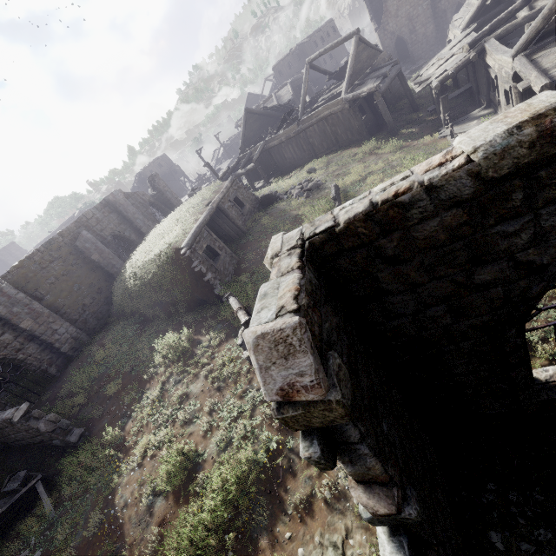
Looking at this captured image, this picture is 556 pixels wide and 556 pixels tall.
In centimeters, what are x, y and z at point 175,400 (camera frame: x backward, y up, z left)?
(-944, -414, 347)

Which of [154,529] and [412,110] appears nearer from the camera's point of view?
[154,529]

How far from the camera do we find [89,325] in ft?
50.5

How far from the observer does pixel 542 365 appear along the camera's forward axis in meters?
5.71

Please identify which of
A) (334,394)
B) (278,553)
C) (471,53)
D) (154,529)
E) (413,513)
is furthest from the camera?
(471,53)

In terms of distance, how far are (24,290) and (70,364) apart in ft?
13.9

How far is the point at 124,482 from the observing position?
775 centimetres

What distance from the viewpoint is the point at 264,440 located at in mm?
7133

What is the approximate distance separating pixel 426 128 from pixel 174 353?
68.9ft

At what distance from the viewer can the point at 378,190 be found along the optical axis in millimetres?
2857

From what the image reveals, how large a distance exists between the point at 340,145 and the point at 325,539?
24.1m

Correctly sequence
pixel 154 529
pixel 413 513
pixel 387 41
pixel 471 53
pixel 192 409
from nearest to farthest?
pixel 413 513, pixel 154 529, pixel 192 409, pixel 471 53, pixel 387 41

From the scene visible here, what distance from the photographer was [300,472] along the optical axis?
6.34m

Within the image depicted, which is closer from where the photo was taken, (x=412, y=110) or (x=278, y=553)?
(x=278, y=553)

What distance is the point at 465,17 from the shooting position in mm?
18125

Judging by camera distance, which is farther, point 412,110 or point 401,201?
point 412,110

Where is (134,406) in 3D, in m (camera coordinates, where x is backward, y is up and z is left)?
(-9.98, -4.60, 5.16)

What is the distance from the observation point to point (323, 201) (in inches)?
592

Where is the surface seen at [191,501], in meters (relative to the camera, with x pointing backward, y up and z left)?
(-6.61, -5.32, 2.06)

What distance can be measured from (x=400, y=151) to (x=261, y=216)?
9.75 metres

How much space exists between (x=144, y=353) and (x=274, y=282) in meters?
11.3

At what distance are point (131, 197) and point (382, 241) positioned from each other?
75.6 feet

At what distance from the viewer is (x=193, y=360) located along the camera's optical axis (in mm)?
10438
